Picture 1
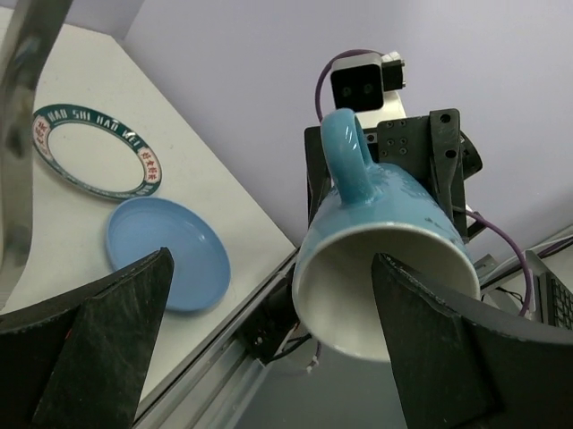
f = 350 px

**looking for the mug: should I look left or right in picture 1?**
Right

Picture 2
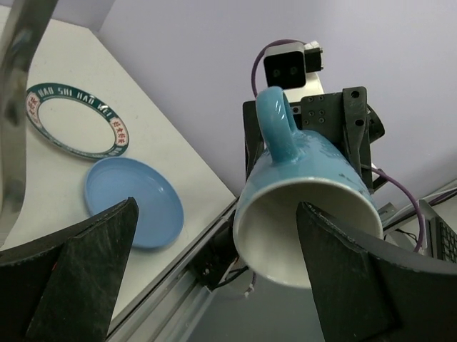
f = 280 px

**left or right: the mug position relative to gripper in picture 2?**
Right

